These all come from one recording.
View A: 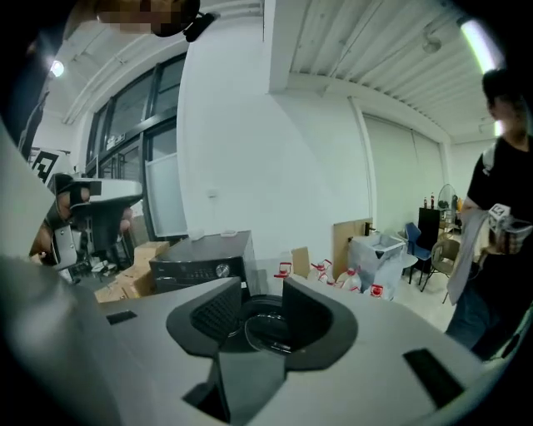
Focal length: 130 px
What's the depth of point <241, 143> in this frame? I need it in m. 1.23 metres
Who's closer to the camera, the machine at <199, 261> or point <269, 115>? the machine at <199, 261>
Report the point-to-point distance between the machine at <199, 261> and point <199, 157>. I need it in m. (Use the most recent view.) 1.19 metres
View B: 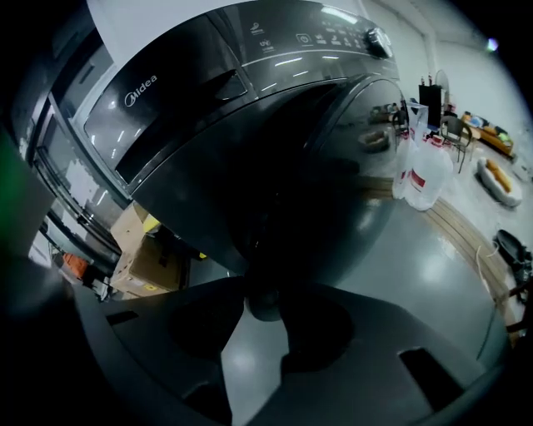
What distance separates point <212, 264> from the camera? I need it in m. 0.95 metres
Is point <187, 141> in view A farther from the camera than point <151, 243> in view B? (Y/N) Y
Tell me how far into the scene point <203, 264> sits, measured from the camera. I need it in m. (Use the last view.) 0.99 metres
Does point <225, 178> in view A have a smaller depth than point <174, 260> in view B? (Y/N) N
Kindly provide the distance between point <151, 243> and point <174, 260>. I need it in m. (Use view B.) 0.25 metres
